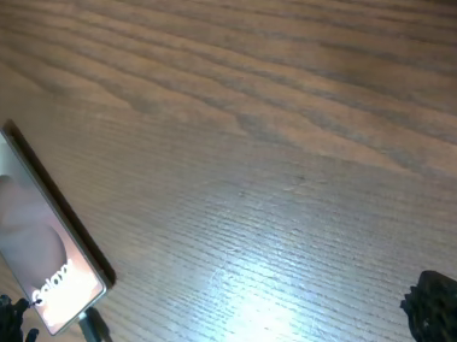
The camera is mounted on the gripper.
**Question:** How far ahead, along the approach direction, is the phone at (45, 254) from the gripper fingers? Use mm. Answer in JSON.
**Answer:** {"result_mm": 182}

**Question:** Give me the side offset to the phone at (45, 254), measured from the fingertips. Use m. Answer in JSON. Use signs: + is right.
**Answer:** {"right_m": -0.124}

